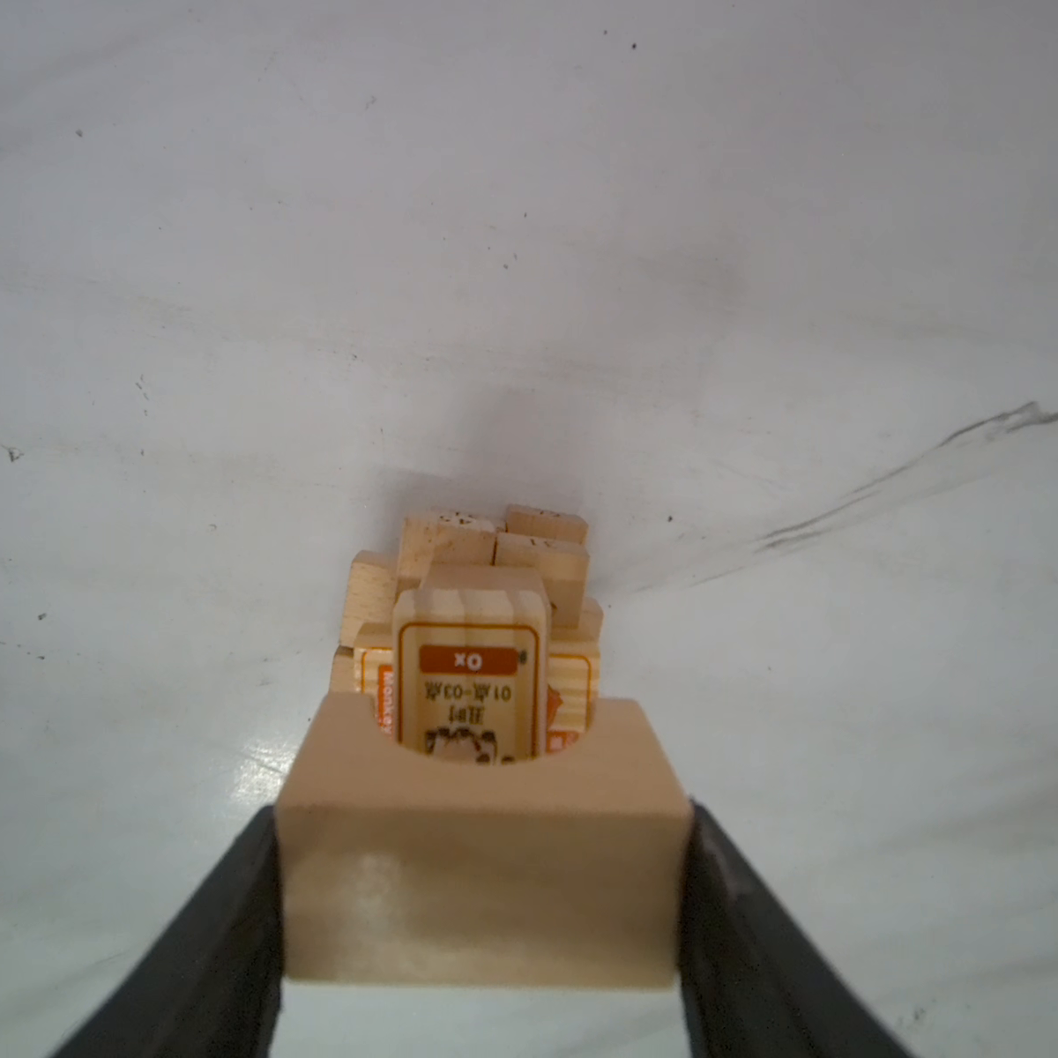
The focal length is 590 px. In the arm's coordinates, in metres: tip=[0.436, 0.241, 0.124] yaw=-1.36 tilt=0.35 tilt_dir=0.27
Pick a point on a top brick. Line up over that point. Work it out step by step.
Top brick: at (469, 677)
Spot straight below the gripper: (471, 839)
Offset right in the image ≈ -0.002 m
Offset up in the image ≈ 0.017 m
Image right, in the arm's axes = (cos(yaw), sin(yaw)) = (cos(-1.36), sin(-1.36)) = (0.209, -0.978)
Image up, in the arm's axes = (-sin(yaw), cos(yaw)) = (0.978, 0.209)
Move = offset right · image right + offset up · image up = -0.002 · (0.209, -0.978) + 0.017 · (0.978, 0.209) = (0.016, 0.006) m
New position = tip + move = (0.436, 0.241) + (0.016, 0.006) = (0.452, 0.247) m
Length of the move = √(0.016² + 0.006²) = 0.017 m
Lined up before the move (within 0.02 m)? 0.017 < 0.02, so yes
